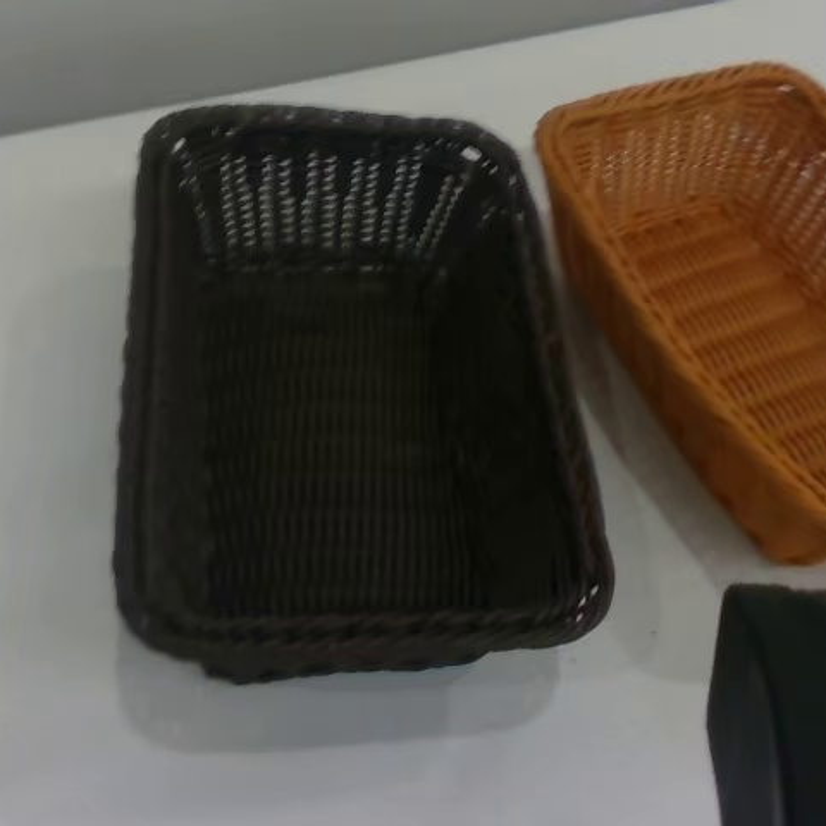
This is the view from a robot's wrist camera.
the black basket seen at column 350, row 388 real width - 20.2 cm
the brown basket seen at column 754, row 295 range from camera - 65.7 cm
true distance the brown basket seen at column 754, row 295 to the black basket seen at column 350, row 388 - 26.6 cm
